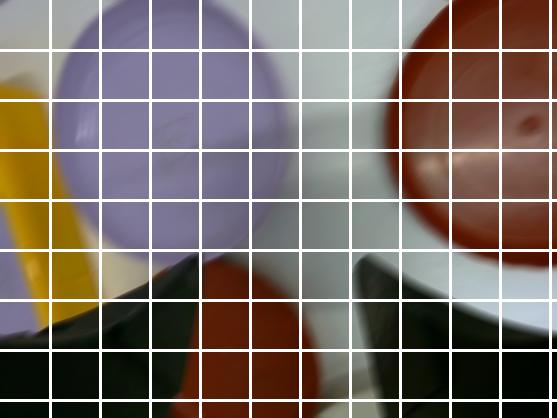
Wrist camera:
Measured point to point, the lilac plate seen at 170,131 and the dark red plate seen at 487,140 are 231 mm apart.
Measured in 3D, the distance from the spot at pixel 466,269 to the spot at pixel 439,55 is 142 mm.
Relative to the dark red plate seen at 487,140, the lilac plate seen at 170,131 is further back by 60 mm.
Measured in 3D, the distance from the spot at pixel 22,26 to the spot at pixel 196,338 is 314 mm.
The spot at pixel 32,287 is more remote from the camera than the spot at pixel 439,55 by 45 mm.
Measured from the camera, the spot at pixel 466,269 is 232 mm away.
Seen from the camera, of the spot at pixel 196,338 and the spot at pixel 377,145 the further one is the spot at pixel 196,338.
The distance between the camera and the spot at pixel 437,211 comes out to 227 mm.
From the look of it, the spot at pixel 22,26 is 299 mm from the camera.
